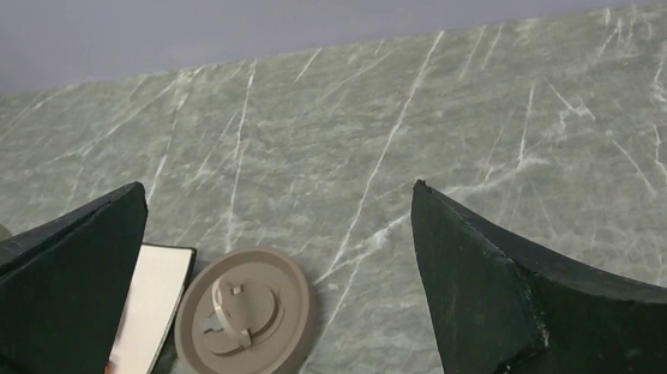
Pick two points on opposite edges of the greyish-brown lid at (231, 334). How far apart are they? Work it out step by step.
Real size ~ 11.0 cm
Edge pixels: (189, 368), (304, 276)
Apparent size = sqrt((304 - 189)**2 + (368 - 276)**2) = 147 px
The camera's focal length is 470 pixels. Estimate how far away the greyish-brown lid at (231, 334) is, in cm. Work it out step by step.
Depth = focal length * real size / apparent size = 470 * 11.0 / 147 = 35.2 cm
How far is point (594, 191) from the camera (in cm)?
35.2
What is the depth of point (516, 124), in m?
0.42
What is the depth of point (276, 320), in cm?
35.7
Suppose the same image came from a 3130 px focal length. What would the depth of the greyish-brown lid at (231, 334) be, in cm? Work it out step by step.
Depth = focal length * real size / apparent size = 3130 * 11.0 / 147 = 234.2 cm
